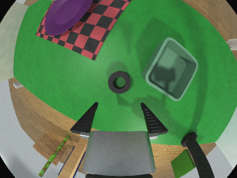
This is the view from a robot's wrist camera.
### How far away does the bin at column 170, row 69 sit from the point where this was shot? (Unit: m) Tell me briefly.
Approximately 0.203m.

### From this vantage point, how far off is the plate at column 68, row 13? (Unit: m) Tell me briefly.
Roughly 0.179m.

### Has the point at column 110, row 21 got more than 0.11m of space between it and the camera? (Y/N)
Y

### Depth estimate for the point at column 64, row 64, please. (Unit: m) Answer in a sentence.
The camera is 0.237m from the point at column 64, row 64.

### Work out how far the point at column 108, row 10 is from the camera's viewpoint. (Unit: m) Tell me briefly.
0.176m.

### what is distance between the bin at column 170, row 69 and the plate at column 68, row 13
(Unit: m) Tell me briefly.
About 0.381m.

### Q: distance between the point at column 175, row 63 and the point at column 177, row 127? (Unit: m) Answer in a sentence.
I get 0.242m.

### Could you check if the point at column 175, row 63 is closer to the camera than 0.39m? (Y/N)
Y

